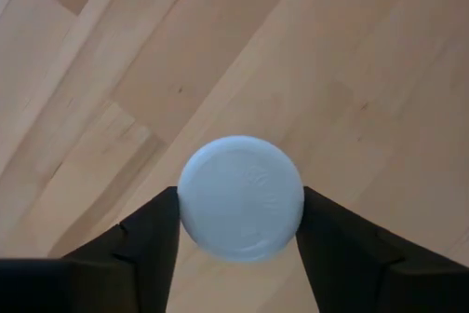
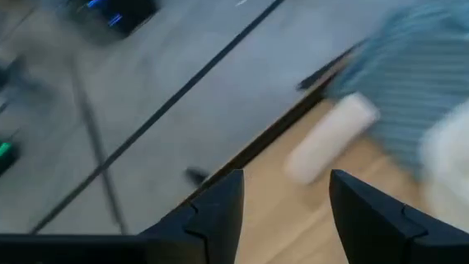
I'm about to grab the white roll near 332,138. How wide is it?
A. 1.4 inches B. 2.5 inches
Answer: B
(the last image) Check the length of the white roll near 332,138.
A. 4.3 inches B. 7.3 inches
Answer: B
